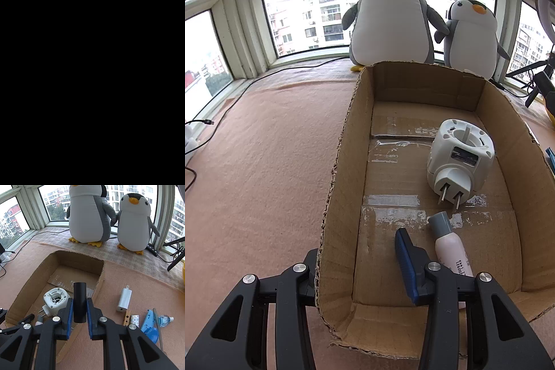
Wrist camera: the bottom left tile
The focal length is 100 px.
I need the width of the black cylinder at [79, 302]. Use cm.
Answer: That'd be about 1.6 centimetres.
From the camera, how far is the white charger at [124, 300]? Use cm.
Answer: It's 18.7 centimetres away.
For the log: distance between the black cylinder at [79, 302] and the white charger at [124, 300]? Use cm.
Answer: Approximately 12.5 centimetres.
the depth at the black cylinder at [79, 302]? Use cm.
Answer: Depth: 11.1 centimetres.
